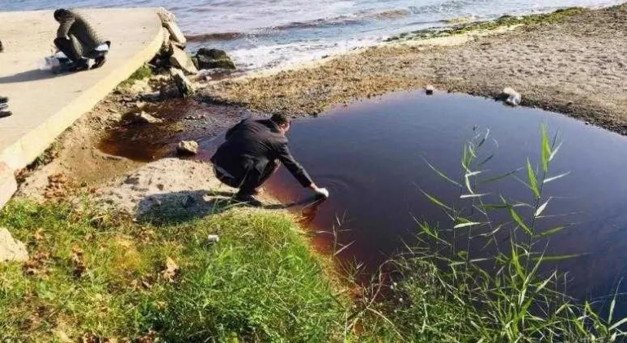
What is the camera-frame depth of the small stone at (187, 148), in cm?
818.0
